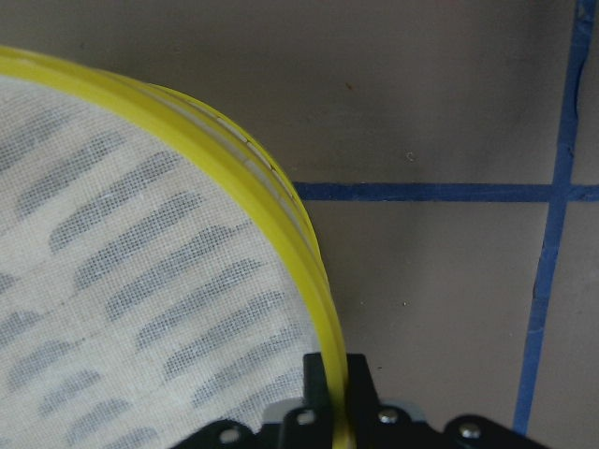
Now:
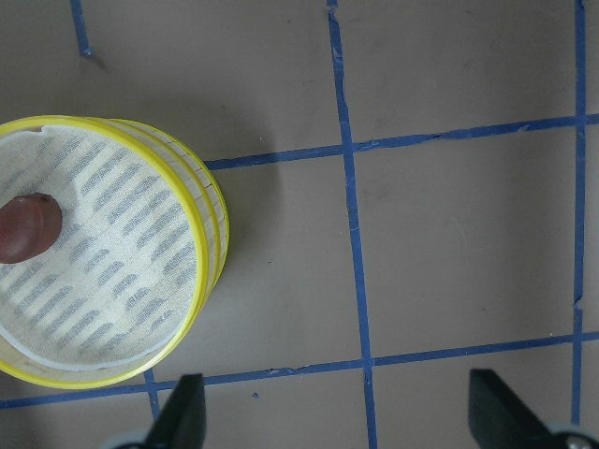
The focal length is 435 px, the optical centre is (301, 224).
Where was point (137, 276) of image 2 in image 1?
[156, 432]
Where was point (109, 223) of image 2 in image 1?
[111, 317]
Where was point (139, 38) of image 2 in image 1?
out of view
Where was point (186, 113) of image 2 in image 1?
[278, 87]
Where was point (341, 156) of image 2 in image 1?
[544, 205]
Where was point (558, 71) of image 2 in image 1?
out of view
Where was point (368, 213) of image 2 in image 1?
[565, 309]
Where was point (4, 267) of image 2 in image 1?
out of view
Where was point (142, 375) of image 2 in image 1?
out of view
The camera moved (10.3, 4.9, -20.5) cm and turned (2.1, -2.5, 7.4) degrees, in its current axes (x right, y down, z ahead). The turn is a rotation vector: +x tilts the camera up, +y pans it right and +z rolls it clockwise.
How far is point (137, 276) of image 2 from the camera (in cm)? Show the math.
In image 1: (156, 432)
Lens distortion: small
Without the rotation = (156, 432) rotated by (-2.1, 2.5, -7.4) degrees = (203, 465)
Shift in y = 465 - 276 = 189 px
Pixels from centre = 465 - 224 = 241 px
Depth = (focal length * move down - pixels from centre * move ahead) / shift = (435 * 4.9 - 241 * (-20.5)) / 189 = (2131.5 - (-4940.5)) / 189 = 7072 / 189 = 37.4 cm
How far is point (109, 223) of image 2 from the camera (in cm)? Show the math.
In image 1: (111, 317)
Lens distortion: small
Without the rotation = (111, 317) rotated by (-2.1, 2.5, -7.4) degrees = (146, 354)
Shift in y = 354 - 223 = 131 px
Pixels from centre = 354 - 224 = 130 px
Depth = (focal length * move down - pixels from centre * move ahead) / shift = (435 * 4.9 - 130 * (-20.5)) / 131 = (2131.5 - (-2665)) / 131 = 4796.5 / 131 = 36.6 cm
